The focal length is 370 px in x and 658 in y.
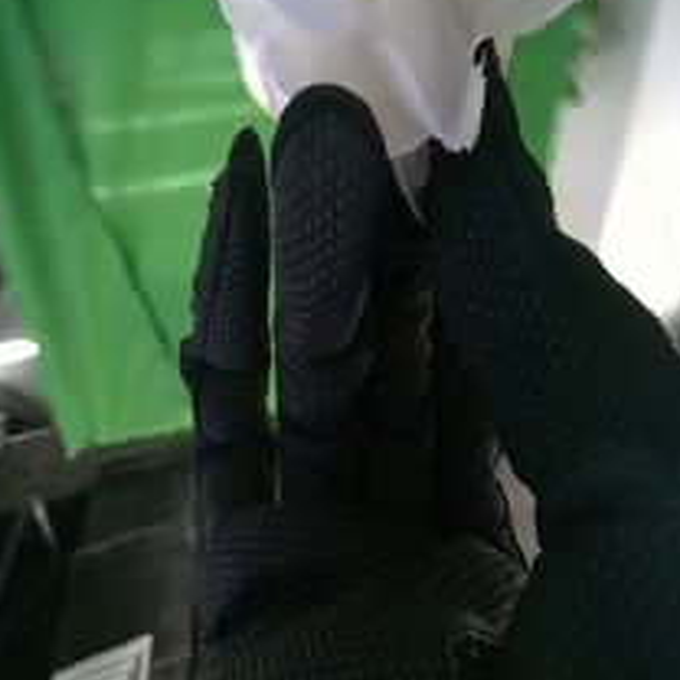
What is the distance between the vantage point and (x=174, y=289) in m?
1.289

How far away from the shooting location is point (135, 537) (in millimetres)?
2551

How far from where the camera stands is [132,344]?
1.321 meters

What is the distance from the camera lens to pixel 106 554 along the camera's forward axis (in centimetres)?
250.0

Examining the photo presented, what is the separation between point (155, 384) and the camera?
1426 millimetres

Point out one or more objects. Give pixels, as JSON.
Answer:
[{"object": "white flower", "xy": [364, 44]}]

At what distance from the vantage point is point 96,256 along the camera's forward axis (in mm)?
1143

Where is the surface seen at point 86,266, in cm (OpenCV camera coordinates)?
(-79.0, -12.9, 114.3)

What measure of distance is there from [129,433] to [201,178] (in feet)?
2.423

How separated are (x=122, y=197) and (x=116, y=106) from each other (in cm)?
16.7

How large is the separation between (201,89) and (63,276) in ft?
1.821

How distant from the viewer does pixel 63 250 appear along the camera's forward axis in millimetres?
1096

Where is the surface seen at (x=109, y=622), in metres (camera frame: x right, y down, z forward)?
(-1.420, 0.980, 2.256)

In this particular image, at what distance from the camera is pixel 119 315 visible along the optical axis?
49.44 inches
